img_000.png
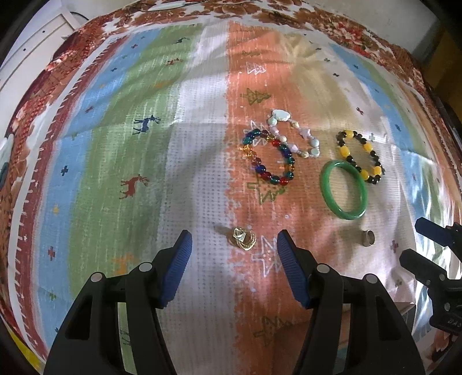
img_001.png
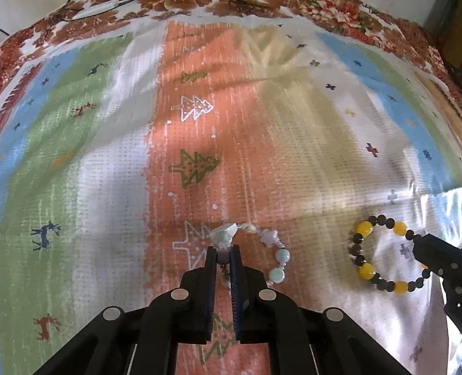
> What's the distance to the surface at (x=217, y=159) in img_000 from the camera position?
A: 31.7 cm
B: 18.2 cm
B
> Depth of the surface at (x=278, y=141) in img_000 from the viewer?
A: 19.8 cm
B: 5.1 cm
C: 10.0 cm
A
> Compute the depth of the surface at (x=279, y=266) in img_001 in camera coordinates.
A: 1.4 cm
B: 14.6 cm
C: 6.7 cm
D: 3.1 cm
B
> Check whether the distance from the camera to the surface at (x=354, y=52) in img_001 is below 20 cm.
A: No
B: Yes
A
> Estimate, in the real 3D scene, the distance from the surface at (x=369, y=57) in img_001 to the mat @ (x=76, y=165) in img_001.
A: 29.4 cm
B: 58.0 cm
B
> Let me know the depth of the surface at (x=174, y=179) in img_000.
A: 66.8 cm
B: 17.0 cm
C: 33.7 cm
B
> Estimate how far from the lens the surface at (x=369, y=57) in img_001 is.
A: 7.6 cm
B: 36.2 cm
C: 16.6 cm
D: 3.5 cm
B
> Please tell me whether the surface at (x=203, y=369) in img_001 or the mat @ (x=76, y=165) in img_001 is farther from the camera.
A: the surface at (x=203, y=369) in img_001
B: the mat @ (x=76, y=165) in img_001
B
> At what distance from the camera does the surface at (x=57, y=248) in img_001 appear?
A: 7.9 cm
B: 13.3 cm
B
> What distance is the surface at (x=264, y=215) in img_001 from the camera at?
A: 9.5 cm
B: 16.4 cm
B
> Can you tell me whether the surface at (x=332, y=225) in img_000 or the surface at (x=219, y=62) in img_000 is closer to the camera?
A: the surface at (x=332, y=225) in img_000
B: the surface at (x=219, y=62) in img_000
A
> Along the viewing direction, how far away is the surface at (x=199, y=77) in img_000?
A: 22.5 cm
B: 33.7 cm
A
